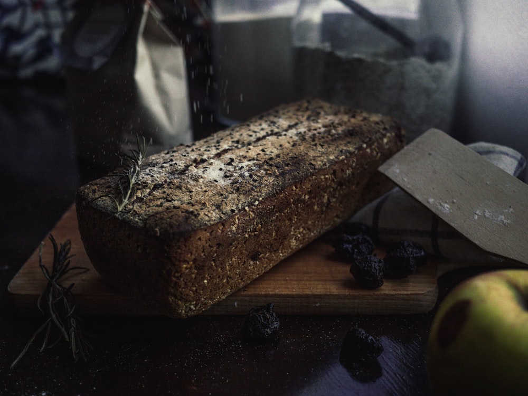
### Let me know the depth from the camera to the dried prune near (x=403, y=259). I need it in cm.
52.4cm

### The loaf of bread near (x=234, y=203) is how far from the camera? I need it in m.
0.492m

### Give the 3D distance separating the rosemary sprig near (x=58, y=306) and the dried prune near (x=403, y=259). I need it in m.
0.225m

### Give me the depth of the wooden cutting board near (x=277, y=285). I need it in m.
0.518m

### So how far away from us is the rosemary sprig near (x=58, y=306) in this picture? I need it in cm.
50.3cm

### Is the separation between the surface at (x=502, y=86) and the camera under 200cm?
yep

